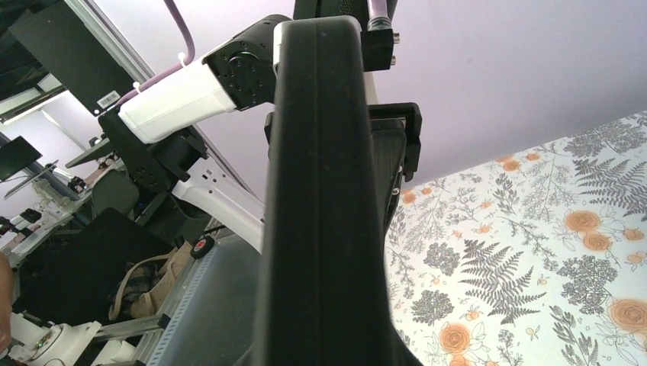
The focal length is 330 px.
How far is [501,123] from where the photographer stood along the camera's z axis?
663 millimetres

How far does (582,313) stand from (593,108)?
17.04 inches

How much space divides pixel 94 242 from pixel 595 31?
163.7cm

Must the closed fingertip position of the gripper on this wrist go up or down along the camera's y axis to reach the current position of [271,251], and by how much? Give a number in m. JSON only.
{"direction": "up", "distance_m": 0.023}

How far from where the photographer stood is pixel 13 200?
9.409 feet

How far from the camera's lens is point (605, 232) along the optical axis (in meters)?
0.440

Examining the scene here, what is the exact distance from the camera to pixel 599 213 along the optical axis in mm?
463

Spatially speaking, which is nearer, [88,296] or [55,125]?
[88,296]

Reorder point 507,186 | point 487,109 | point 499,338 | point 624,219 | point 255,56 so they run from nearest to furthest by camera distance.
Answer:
point 255,56 → point 499,338 → point 624,219 → point 507,186 → point 487,109

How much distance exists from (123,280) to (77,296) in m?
0.149

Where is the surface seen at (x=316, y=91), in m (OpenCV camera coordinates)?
(-0.002, -0.020, 0.069)

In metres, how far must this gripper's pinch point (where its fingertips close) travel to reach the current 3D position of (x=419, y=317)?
0.449

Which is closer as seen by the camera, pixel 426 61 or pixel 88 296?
pixel 426 61

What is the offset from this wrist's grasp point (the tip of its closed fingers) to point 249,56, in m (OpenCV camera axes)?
(-0.063, -0.139, 0.169)

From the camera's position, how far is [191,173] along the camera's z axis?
1.465ft

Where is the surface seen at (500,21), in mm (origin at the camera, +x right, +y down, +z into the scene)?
(302, -282, 557)

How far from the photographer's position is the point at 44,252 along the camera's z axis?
269.3cm

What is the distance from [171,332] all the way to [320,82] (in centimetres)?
87.1

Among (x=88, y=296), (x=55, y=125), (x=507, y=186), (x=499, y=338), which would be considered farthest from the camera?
(x=55, y=125)

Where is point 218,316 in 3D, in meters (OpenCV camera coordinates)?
(-0.237, 0.292, 0.727)

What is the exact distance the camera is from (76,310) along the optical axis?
45.95 inches

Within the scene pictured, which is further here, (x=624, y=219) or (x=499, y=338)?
(x=624, y=219)

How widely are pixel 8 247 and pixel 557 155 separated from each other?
3.945 meters

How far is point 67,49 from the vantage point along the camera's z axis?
2.407ft

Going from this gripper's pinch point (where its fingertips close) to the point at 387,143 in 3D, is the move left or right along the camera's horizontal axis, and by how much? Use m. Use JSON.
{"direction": "right", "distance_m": 0.034}

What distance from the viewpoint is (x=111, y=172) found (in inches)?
76.04

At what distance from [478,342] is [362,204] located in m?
0.456
